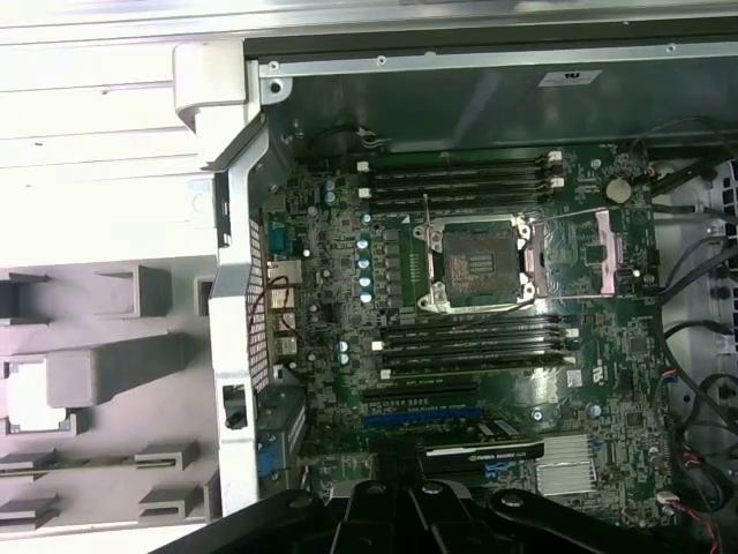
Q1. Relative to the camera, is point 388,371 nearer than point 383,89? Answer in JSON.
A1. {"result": false}

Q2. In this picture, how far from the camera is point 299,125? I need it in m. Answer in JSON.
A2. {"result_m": 0.292}

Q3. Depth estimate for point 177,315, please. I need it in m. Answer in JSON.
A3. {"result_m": 0.365}

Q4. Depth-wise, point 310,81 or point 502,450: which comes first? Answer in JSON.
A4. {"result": "point 310,81"}

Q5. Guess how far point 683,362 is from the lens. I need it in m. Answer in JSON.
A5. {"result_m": 0.376}

